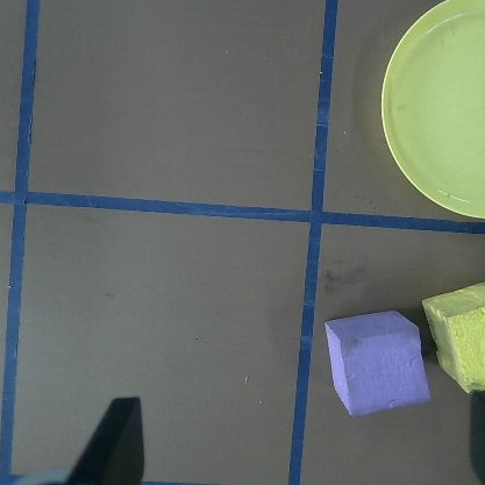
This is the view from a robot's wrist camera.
Question: Confirm or deny: the purple block is wider than 3 centimetres. (Y/N)
Answer: Y

Question: How far does the camera sit from the purple block? In centimetres, please. Roughly is fine.
Answer: 40 centimetres

